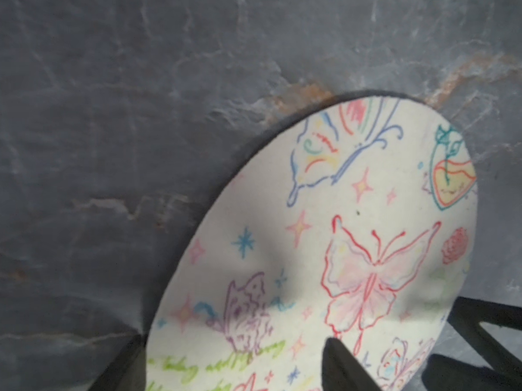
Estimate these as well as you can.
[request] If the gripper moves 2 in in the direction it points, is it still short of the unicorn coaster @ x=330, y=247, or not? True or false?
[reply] false
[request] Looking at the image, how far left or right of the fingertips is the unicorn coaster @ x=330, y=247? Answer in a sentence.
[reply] The off-center distance of the unicorn coaster @ x=330, y=247 from the gripper centerline is 4.1 cm right.
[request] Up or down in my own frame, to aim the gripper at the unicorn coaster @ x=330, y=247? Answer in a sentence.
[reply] In the gripper's frame, the vertical direction toward the unicorn coaster @ x=330, y=247 is up.
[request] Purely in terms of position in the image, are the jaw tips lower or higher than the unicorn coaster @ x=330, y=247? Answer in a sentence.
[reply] In the image, the jaw tips appear lower than the unicorn coaster @ x=330, y=247.
